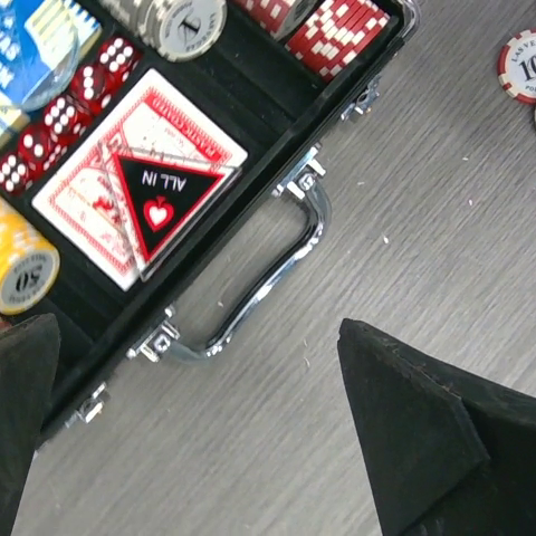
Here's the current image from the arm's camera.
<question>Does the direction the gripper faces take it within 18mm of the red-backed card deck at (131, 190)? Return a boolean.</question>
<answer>false</answer>
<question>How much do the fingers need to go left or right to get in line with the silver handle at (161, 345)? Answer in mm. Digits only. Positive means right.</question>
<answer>-18</answer>
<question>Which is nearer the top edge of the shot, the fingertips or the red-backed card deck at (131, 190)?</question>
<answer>the red-backed card deck at (131, 190)</answer>
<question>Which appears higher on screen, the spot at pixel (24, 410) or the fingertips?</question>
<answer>the fingertips</answer>
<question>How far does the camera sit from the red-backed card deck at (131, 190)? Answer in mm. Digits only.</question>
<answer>231</answer>
